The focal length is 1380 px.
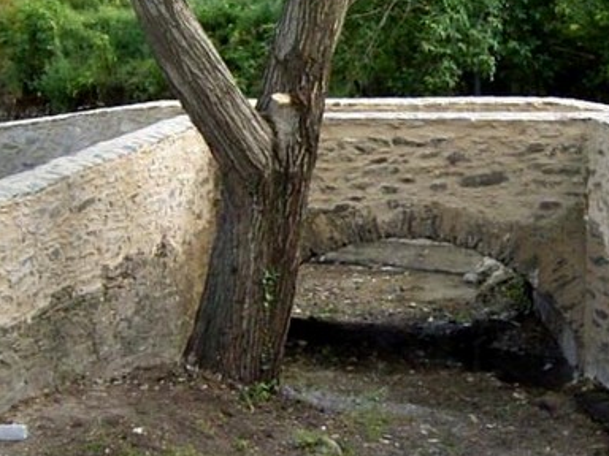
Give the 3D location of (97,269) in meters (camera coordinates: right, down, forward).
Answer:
(-1.09, 0.22, 7.56)

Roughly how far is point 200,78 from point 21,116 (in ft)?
36.3

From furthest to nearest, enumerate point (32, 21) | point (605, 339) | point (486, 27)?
point (32, 21) → point (486, 27) → point (605, 339)

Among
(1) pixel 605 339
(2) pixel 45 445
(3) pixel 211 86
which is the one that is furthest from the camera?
(1) pixel 605 339

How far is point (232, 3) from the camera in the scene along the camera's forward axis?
16267 millimetres

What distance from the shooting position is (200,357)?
8134 mm

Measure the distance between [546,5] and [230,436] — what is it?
27.5ft

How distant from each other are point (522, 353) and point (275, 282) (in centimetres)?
298

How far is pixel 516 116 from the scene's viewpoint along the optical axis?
9.45m

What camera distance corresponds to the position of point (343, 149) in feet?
31.5

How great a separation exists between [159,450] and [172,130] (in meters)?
2.62

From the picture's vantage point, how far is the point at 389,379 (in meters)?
9.60

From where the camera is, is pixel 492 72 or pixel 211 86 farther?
pixel 492 72

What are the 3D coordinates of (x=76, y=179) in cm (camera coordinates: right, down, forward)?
(-116, -25, 730)

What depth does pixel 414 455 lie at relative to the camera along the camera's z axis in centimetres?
762

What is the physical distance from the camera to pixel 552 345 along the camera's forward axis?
1030 centimetres

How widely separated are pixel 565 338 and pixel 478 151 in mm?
1525

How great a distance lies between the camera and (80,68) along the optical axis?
17.2 meters

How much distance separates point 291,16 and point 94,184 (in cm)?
148

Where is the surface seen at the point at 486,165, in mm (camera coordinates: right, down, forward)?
(1250, -430, 9449)

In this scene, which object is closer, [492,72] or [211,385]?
[211,385]

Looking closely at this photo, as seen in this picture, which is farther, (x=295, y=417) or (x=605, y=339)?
(x=605, y=339)

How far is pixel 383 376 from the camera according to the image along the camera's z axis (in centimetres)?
970
